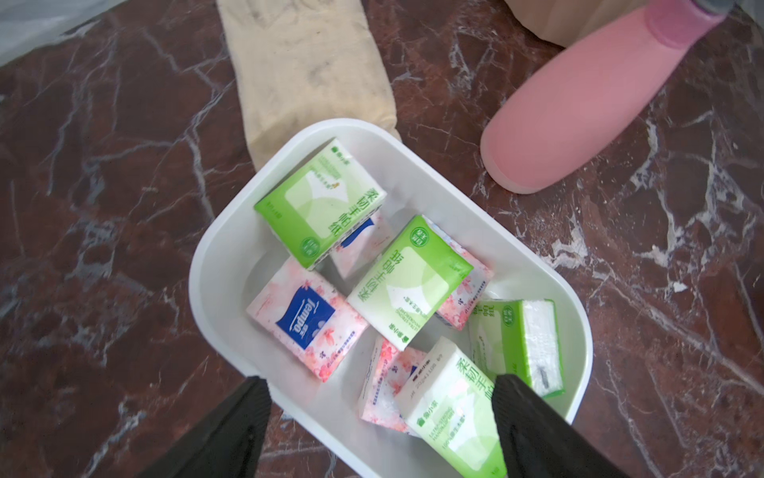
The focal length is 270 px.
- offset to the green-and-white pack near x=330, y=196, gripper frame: 3.3 centimeters to the left, 3.0 centimeters up, 10.9 centimeters forward
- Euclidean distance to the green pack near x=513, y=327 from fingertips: 11.3 centimeters
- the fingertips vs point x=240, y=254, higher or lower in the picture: lower
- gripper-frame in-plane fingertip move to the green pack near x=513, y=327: 8.5 centimeters to the right, 3.7 centimeters down
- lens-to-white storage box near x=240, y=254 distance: 19.6 centimeters
